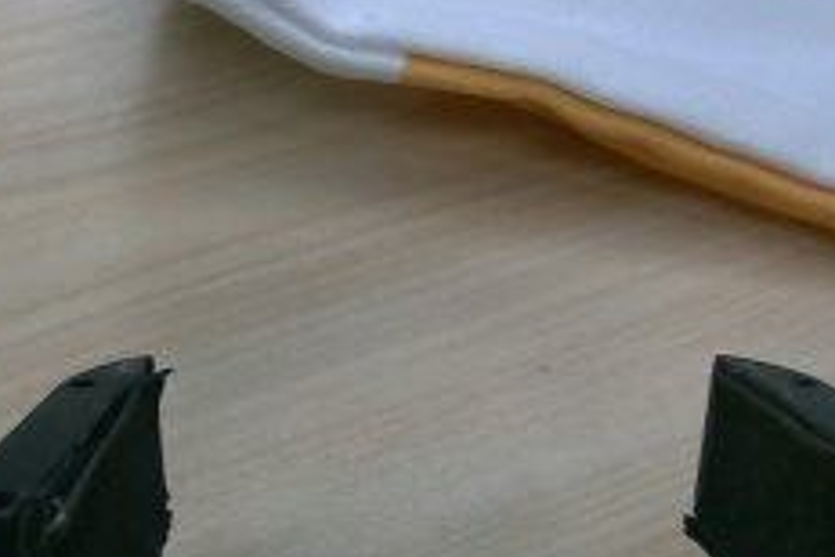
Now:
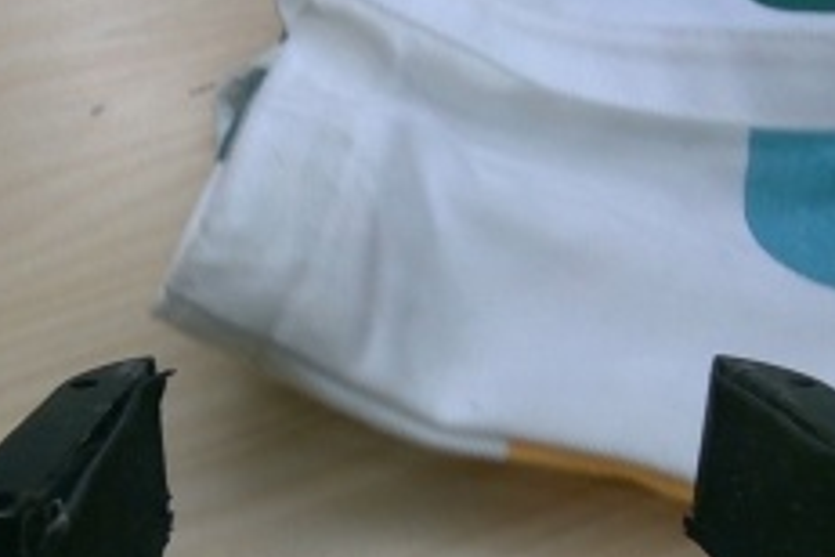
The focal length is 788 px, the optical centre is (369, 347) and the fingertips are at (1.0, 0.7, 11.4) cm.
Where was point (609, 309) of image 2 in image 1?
out of view
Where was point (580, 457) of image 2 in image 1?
[488, 73]
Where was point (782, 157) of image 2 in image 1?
out of view
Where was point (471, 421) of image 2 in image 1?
[365, 31]
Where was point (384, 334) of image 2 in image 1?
out of view
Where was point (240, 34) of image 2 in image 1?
out of view
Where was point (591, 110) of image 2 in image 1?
out of view
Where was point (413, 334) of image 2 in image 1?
out of view
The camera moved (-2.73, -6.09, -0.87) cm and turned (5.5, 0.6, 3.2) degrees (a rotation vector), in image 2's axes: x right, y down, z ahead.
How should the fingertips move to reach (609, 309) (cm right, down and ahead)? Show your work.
Same point in image 1: out of view, so can't triangulate
Estimated depth: about 19.9 cm
Right of the camera = (x - centre x) * depth / focal length = (609 - 369) * 19.9 / 788 = 6.1 cm
Down from the camera = (y - centre y) * depth / focal length = (309 - 347) * 19.9 / 788 = -1.0 cm
Offset = (right, down, depth) - fingertips = (6.1, -1.0, 19.9) - (1.0, 0.7, 11.4) = (5.1, -1.7, 8.5) cm
Between the fingers? no
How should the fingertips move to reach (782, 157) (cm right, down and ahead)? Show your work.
Same point in image 1: out of view, so can't triangulate
Estimated depth: about 22.8 cm
Right of the camera: about 12.1 cm
Down from the camera: about -5.6 cm
Offset = (right, down, depth) - fingertips = (12.1, -5.6, 22.8) - (1.0, 0.7, 11.4) = (11.1, -6.3, 11.4) cm
Between the fingers? no
